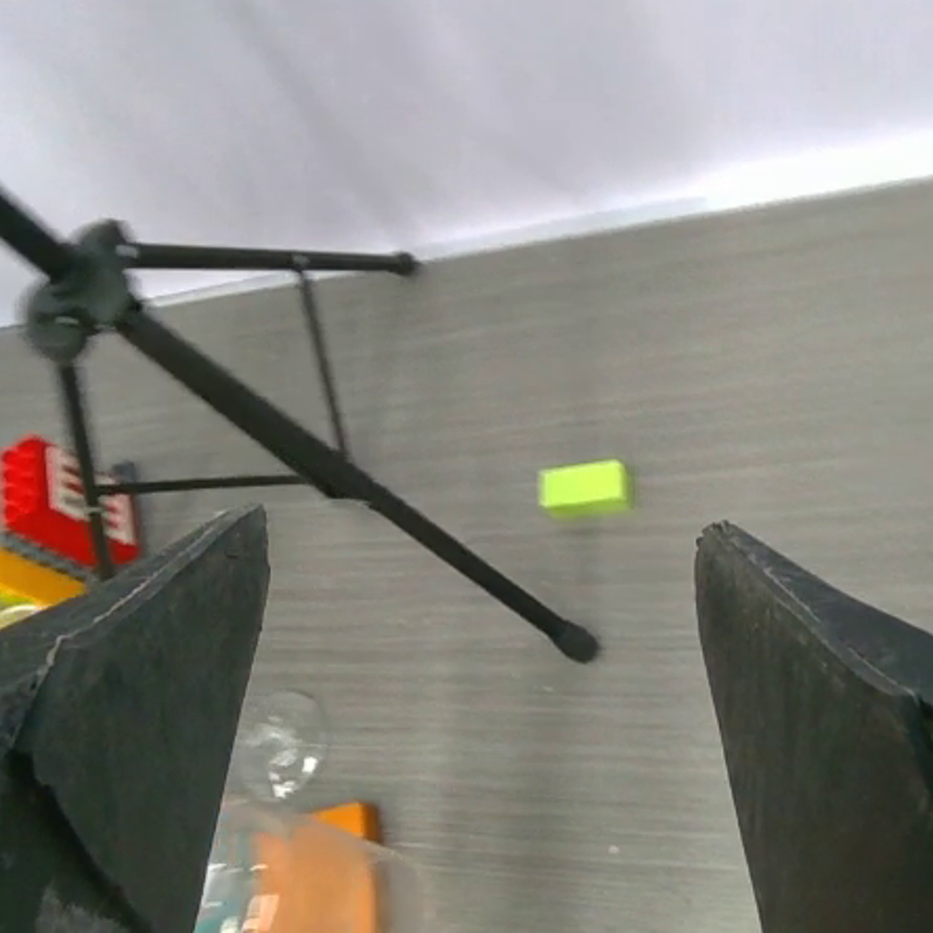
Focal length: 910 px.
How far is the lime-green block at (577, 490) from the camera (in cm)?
54.8
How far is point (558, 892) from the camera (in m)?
0.468
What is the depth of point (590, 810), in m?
0.482
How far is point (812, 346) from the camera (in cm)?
55.9
